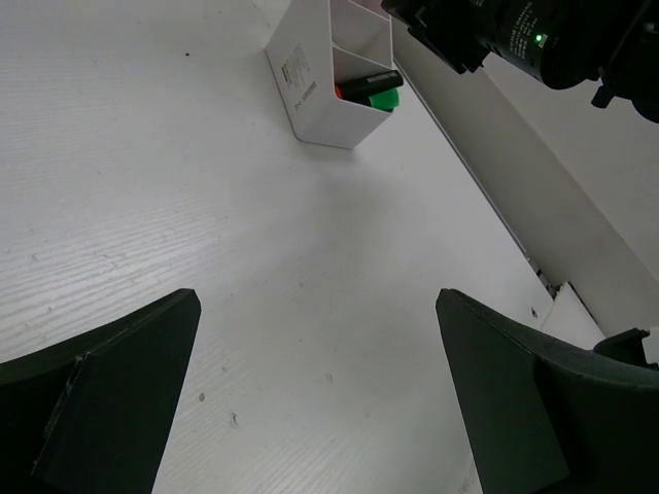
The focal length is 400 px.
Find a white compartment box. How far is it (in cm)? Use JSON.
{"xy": [325, 43], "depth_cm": 39.5}
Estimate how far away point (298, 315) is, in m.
0.344
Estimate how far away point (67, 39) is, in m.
0.325
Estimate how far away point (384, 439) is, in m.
0.341
